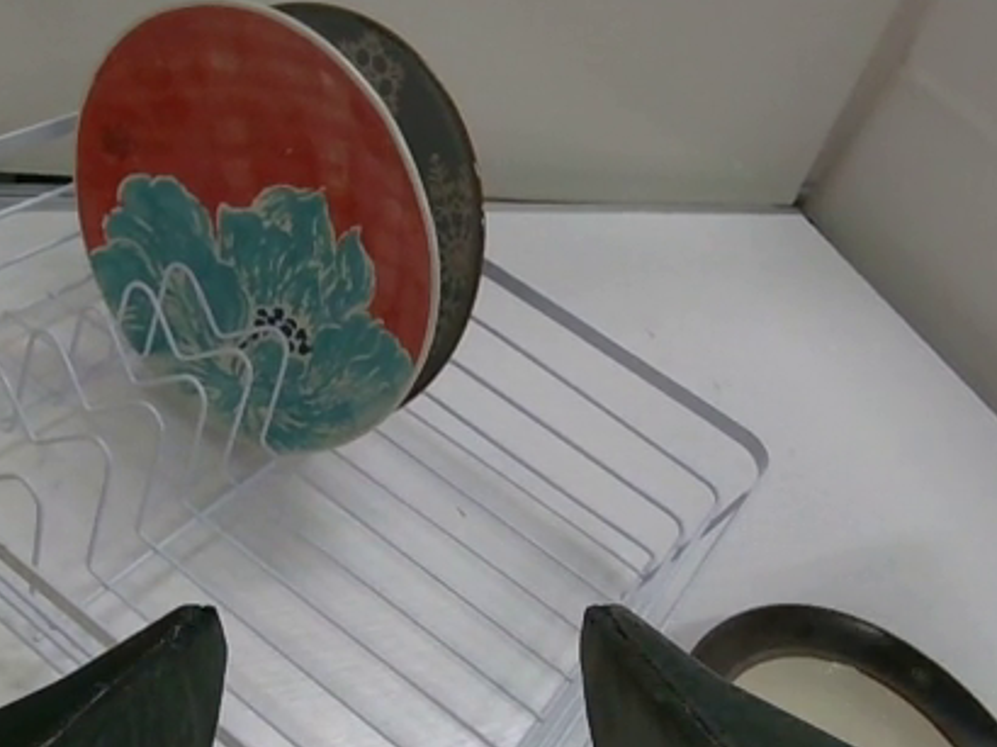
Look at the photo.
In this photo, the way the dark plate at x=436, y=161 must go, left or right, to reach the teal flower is left.
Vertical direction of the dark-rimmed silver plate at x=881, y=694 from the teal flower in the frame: down
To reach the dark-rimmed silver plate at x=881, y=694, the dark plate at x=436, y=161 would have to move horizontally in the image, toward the right.
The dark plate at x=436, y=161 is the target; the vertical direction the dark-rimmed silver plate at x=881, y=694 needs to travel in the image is up.
